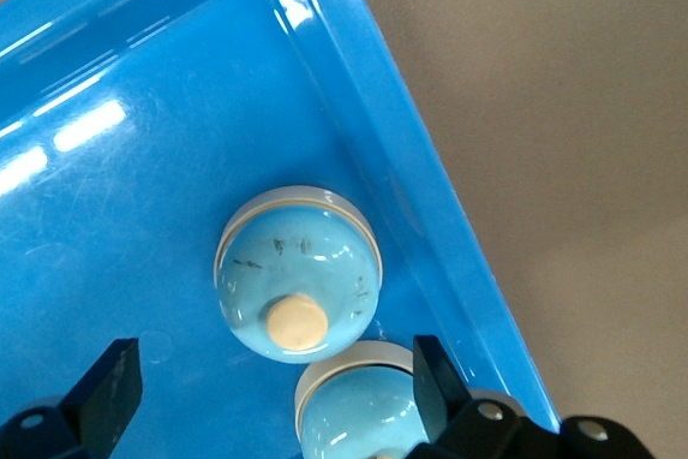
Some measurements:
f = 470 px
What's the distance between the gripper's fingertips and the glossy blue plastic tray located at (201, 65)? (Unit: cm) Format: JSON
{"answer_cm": 10.3}
